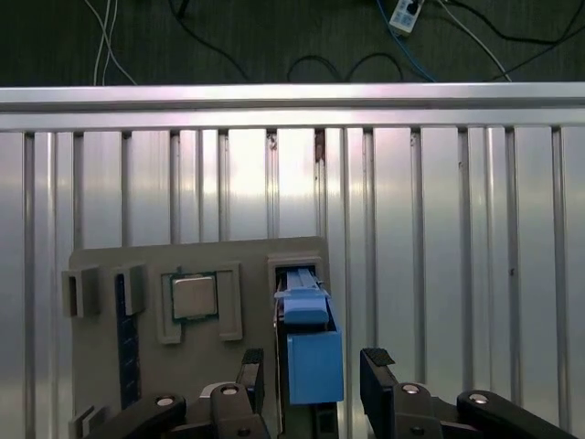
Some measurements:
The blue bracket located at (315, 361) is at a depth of 13.7 centimetres.
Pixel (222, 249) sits 28.8 centimetres from the camera.
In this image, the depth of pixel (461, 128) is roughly 30.4 centimetres.
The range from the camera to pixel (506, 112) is 30.0 centimetres.
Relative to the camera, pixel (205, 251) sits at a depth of 28.8 centimetres.
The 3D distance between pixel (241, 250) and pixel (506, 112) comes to 24.8 centimetres.
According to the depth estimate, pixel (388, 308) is 29.8 centimetres from the camera.
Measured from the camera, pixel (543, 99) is 30.1 centimetres away.
